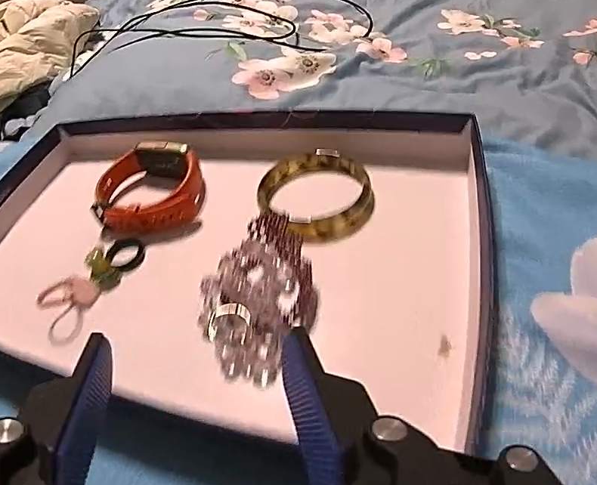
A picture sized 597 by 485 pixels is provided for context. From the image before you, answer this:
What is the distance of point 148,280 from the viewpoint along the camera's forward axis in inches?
8.96

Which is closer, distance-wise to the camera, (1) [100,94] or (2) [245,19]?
(1) [100,94]

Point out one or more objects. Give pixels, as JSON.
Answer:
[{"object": "green ring", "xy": [113, 263]}, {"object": "tortoiseshell bangle", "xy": [317, 199]}, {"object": "orange watch band", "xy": [155, 191]}, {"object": "silver ring", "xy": [230, 310]}, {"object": "purple bead bracelet", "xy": [261, 289]}, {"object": "pink ring", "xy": [84, 291]}]

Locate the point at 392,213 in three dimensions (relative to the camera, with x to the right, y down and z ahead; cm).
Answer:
(4.9, -1.5, 23.8)

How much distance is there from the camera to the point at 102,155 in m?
0.318

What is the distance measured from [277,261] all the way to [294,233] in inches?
0.83

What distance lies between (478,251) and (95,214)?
0.207 metres

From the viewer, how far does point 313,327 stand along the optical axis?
19.7 cm

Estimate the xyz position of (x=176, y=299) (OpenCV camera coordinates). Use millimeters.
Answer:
(-58, 28, 216)

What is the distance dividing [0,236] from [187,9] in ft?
1.781

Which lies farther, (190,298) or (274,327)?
(190,298)

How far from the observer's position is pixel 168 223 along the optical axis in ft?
0.813

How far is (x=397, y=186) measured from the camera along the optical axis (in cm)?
25.0

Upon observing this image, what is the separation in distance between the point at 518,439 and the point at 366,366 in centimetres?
6.9

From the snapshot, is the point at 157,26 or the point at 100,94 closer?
the point at 100,94

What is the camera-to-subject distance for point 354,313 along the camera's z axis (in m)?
0.198

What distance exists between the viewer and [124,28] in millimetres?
656

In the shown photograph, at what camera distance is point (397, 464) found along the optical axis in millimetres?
74
